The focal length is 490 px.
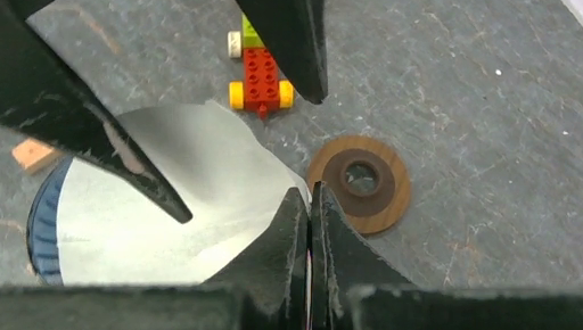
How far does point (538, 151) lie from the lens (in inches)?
19.94

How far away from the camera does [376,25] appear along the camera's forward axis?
0.561m

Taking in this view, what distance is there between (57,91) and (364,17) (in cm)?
50.6

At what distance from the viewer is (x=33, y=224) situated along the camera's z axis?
0.795 ft

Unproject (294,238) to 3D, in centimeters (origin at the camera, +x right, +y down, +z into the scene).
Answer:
(0.1, 1.5, 10.1)

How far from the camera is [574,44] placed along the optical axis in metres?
0.572

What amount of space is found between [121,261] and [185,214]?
0.031 metres

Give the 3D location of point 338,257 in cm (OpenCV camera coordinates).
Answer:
(0.9, 1.7, 9.1)

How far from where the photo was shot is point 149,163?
0.142m

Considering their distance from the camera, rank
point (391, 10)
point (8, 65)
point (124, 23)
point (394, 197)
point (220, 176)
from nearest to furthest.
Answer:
point (8, 65)
point (220, 176)
point (394, 197)
point (124, 23)
point (391, 10)

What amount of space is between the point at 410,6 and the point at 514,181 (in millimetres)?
240

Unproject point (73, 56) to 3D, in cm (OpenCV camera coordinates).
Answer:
(-22.4, -11.3, 51.3)

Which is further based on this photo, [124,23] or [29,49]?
[124,23]

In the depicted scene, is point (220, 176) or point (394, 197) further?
point (394, 197)

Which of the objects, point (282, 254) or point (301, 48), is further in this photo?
point (301, 48)

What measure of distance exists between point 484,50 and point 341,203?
0.269 metres

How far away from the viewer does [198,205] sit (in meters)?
0.165

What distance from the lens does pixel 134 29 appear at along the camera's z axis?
0.533 meters

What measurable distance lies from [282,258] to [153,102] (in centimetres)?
43.6

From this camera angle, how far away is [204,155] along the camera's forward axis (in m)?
0.161

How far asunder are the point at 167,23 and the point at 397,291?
0.550 meters

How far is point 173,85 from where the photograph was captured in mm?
506

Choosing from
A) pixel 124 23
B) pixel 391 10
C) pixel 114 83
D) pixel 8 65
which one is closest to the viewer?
pixel 8 65
